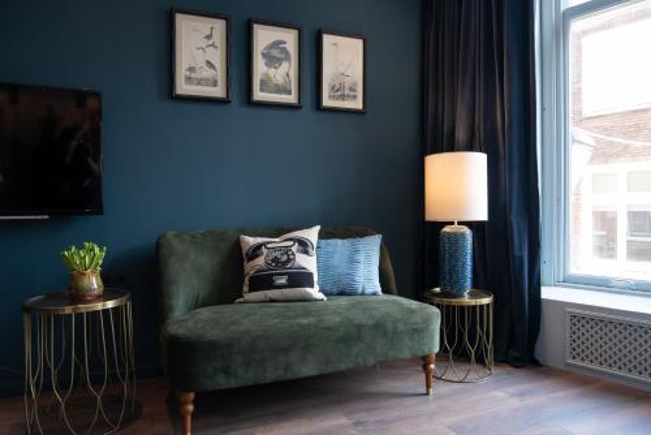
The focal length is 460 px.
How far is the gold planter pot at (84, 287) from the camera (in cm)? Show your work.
Opposite edges: (69, 285), (104, 285)
Physical span ≈ 15.1 cm
Span in pixels = 104 - 69 = 35 px
Distance = focal length · physical span / span in pixels = 460 · 15.1 / 35 = 198.5 cm
